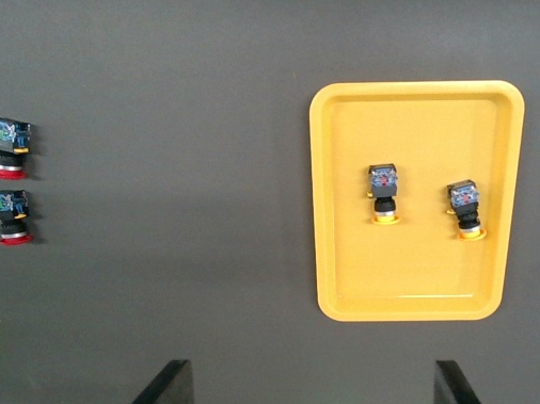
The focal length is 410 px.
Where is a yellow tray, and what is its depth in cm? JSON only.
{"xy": [447, 132], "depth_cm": 54.2}
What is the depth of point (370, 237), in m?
0.595
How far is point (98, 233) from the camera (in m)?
0.610
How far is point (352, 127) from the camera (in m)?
0.543
